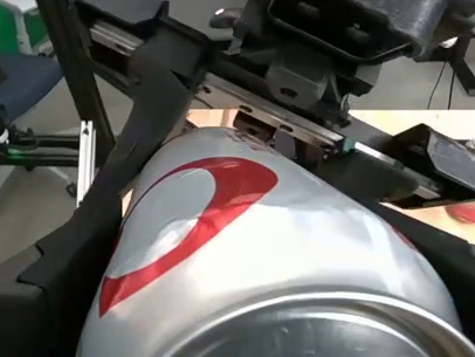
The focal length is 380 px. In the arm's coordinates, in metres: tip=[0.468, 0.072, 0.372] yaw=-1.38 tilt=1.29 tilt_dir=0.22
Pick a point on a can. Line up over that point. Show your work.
Can: pixel (257, 265)
Where the gripper would land: (248, 210)
Offset right in the picture ≈ 0.000 m
Offset up in the picture ≈ -0.042 m
Picture right, in the arm's axes = (cos(yaw), sin(yaw)) = (cos(-1.38), sin(-1.38)) = (0.190, -0.982)
Picture up, in the arm's axes = (-sin(yaw), cos(yaw)) = (0.982, 0.190)
Move = offset right * picture right + offset up * picture up = 0.000 * (0.190, -0.982) + (-0.042) * (0.982, 0.190) = (-0.041, -0.008) m
New position = tip + move = (0.468, 0.072) + (-0.041, -0.008) = (0.427, 0.064) m
Distance to move = sqrt((-0.041)^2 + (-0.008)^2) = 0.042 m
Already lined up (within 0.02 m)? 0.042 >= 0.02, so no
